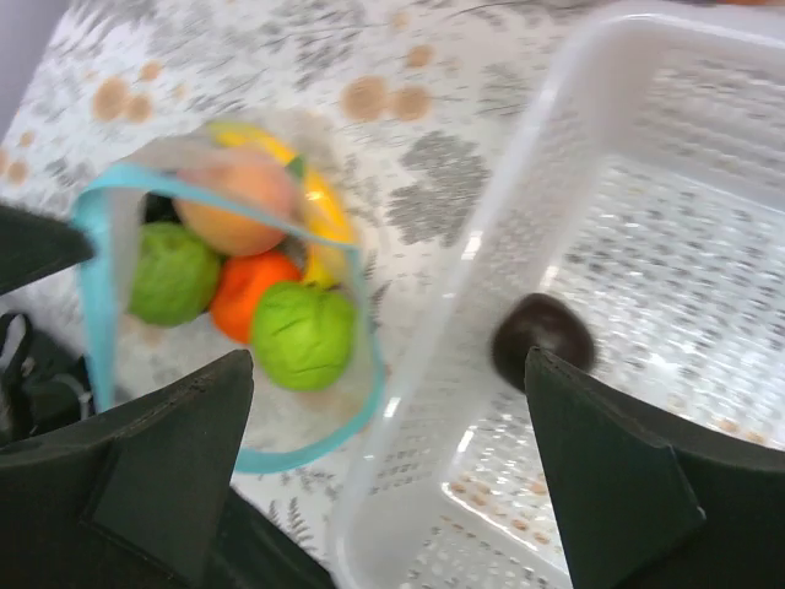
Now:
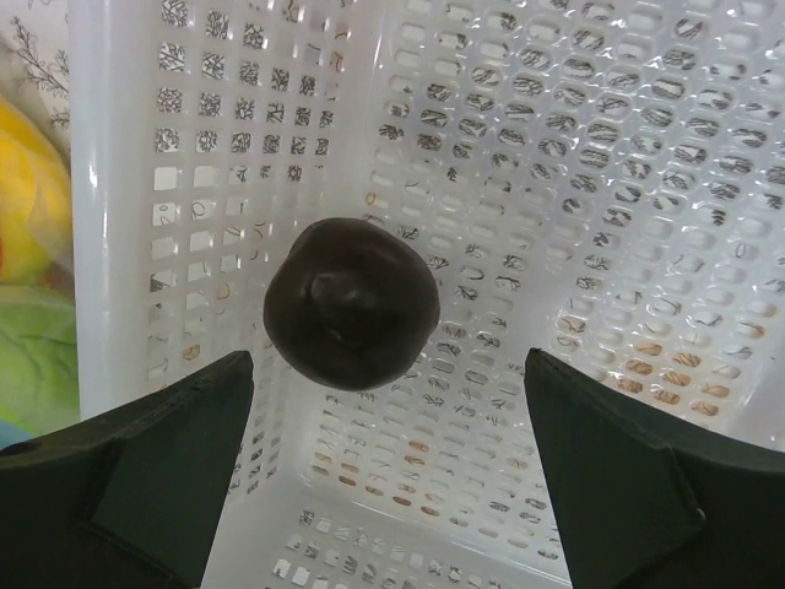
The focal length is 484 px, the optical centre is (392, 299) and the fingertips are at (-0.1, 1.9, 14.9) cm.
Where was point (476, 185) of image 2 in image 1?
[622, 298]
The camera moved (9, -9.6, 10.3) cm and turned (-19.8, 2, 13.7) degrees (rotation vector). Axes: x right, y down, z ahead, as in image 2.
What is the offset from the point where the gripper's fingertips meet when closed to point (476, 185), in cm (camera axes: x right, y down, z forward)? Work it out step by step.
Same point in image 1: (622, 298)
Lens distortion: small
Without the rotation = (622, 298) rotated by (19.8, -2, -13.7) degrees = (592, 68)
Shift in y = 68 - 185 = -117 px
Pixels from centre = 68 - 299 = -231 px
Depth = (focal length * move down - pixels from centre * move ahead) / shift = (484 * (-9.6) - (-231) * 10.3) / (-117) = (-4646.4 - (-2379.3)) / (-117) = -2267.1 / (-117) = 19.4 cm
Right of the camera = (x - centre x) * depth / focal length = (476 - 392) * 19.4 / 484 = 3.4 cm
Down from the camera = (y - centre y) * depth / focal length = (185 - 299) * 19.4 / 484 = -4.6 cm
From the fingertips = (right, down, depth) - fingertips = (3.4, -4.6, 19.4) - (-0.1, 1.9, 14.9) = (3.5, -6.5, 4.5) cm
Between the fingers? no
